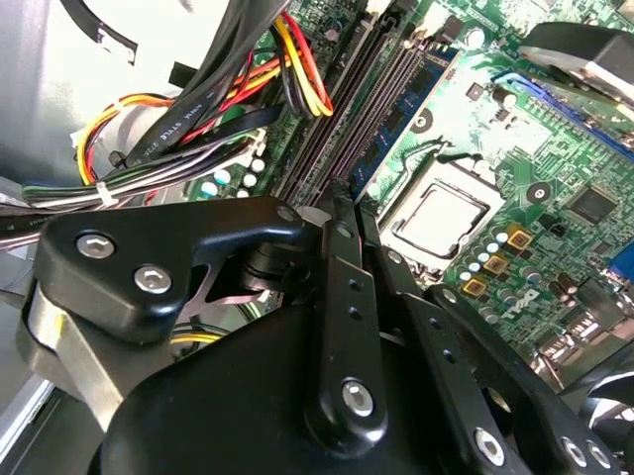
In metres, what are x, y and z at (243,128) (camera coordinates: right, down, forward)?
(-0.024, -0.036, 0.133)

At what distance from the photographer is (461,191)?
19.2 centimetres

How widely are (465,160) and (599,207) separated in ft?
0.26

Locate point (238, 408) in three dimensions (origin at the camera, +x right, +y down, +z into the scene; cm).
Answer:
(-1.2, 2.7, 6.0)

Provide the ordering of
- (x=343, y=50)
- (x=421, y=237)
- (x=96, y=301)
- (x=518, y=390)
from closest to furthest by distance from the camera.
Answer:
(x=96, y=301)
(x=518, y=390)
(x=343, y=50)
(x=421, y=237)

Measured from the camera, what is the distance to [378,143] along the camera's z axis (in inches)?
6.52

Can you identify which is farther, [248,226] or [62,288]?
[248,226]

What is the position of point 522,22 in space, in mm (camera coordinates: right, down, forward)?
(83, -86, 156)

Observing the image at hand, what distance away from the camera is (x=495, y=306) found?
9.32 inches

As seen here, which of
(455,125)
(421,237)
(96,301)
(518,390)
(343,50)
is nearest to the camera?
(96,301)

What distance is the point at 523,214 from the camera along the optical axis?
0.667 ft

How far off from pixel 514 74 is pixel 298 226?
11.0 cm

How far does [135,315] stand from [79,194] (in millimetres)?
77

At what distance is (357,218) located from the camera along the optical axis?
5.90 inches

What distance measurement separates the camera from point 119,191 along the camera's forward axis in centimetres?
12.5

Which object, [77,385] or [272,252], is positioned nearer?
[77,385]

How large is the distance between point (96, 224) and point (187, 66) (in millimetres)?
74

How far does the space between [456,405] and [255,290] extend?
59 mm

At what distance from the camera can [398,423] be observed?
0.07m

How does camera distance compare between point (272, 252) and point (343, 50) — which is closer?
point (272, 252)

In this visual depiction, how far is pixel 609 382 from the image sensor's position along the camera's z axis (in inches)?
7.51

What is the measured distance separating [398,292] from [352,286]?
0.058ft

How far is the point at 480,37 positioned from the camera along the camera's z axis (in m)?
0.16
